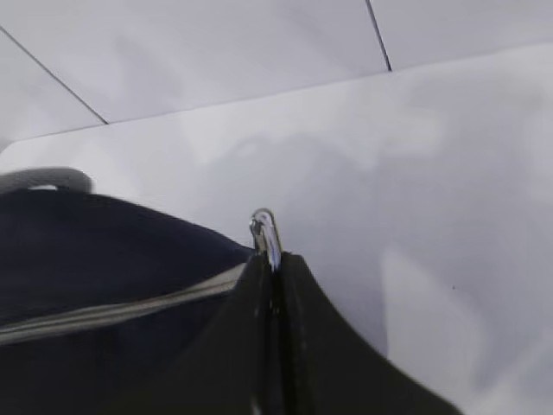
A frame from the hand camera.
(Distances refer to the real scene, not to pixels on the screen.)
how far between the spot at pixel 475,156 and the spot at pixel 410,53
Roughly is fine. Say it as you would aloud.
one hundred sixteen millimetres
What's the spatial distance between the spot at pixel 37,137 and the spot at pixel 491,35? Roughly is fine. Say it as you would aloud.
six hundred forty-one millimetres
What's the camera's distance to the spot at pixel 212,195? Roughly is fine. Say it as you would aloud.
four hundred eighteen millimetres
